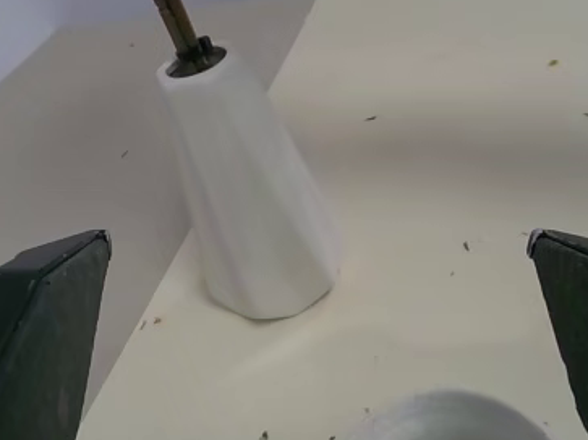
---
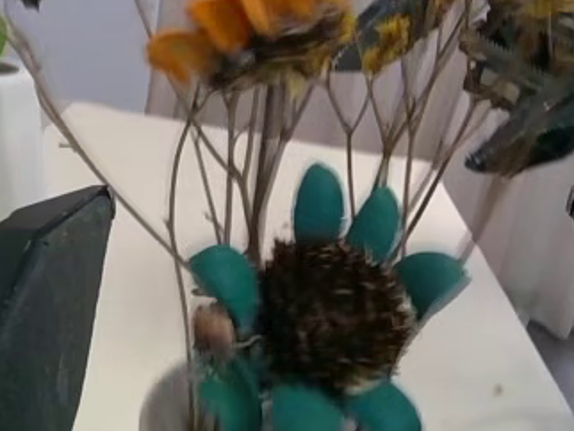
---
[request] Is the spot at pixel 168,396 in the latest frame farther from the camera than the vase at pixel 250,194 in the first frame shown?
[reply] no
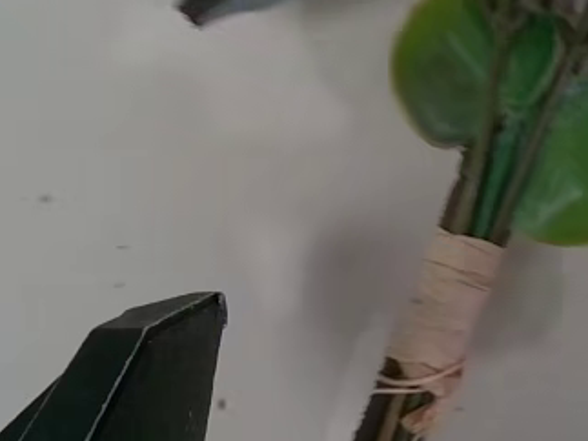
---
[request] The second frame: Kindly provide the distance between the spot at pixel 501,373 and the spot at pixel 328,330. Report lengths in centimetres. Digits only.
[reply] 32.5
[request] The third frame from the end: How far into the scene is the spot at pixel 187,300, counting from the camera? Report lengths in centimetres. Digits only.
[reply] 38.0
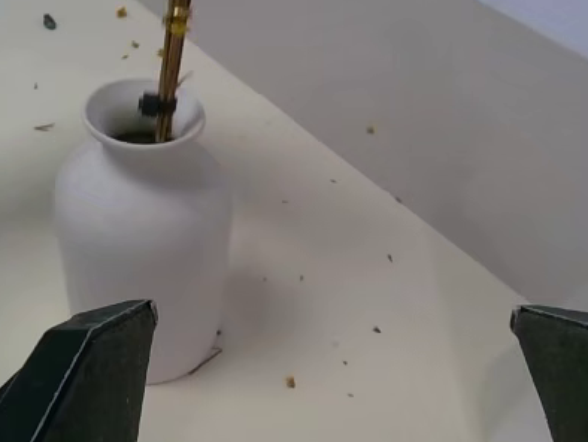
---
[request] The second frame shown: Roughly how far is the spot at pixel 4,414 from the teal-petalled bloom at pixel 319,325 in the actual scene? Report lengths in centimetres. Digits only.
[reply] 5.4
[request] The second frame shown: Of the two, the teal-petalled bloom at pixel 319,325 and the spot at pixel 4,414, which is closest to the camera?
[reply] spot at pixel 4,414
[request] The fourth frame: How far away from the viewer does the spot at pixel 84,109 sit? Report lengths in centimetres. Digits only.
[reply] 21.8
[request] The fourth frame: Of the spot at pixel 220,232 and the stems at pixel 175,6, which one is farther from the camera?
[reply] spot at pixel 220,232
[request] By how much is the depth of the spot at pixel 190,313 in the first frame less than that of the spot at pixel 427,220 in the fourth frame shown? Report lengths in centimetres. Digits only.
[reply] 7.5
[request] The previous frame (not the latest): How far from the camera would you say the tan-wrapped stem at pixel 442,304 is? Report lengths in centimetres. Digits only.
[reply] 11.7
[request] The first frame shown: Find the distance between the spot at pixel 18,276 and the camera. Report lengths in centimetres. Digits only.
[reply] 7.5
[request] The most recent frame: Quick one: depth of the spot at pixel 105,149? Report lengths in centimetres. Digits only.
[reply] 22.3
